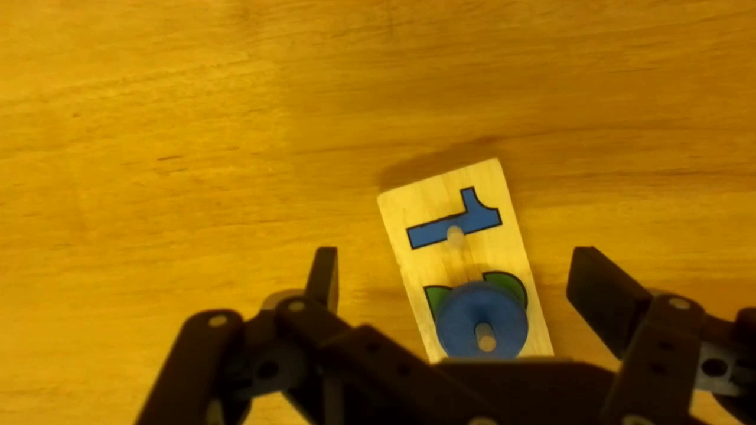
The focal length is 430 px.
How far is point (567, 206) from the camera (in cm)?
18.8
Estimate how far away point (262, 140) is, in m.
0.197
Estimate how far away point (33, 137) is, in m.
0.209
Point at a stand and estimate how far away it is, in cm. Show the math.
Pixel: (424, 265)
Opposite edges: (406, 292), (527, 255)
Size in the image = sqrt((527 - 406)^2 + (292 - 255)^2) = 127 px
Physical size ≈ 5.5 cm
Depth = focal length * physical size / size in the image = 430 * 5.5 / 127 = 18.6 cm
